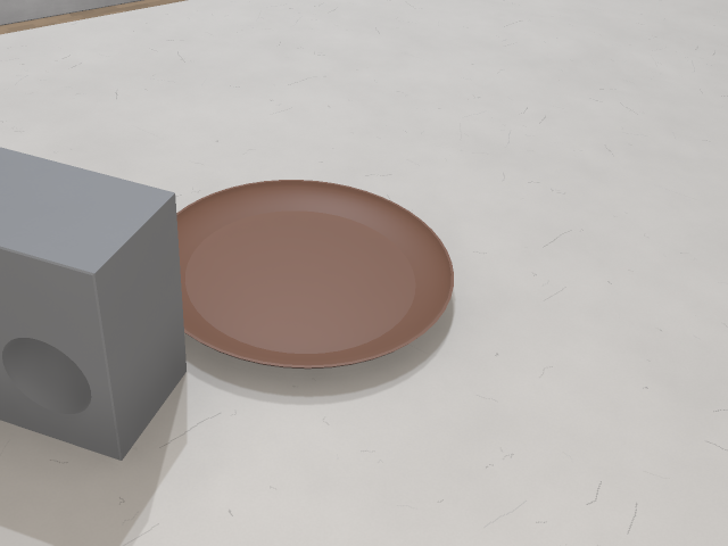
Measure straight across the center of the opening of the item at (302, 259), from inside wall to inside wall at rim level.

13 centimetres

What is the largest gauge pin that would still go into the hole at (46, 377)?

3 centimetres

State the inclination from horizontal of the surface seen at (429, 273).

23 deg

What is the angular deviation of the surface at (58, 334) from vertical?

0 deg

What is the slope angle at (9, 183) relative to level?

0 deg

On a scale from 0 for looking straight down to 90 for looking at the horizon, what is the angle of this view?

52 deg

